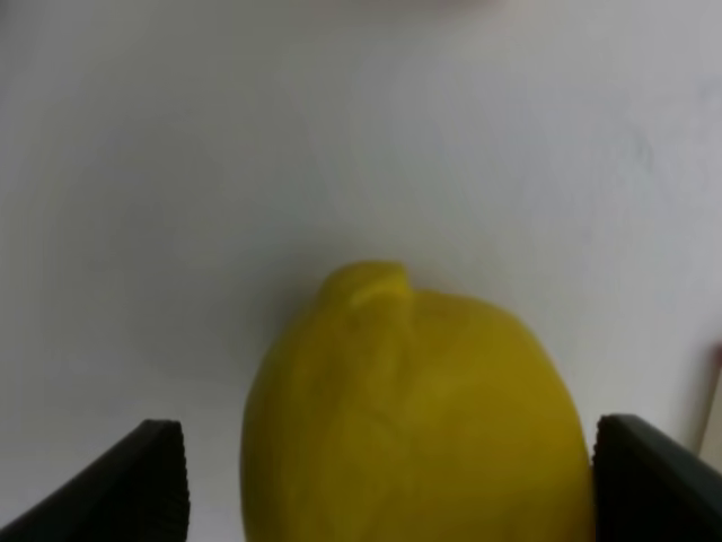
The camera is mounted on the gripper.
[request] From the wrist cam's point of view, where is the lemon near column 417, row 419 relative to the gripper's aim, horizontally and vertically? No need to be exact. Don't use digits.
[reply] Zero centimetres right; two centimetres up.
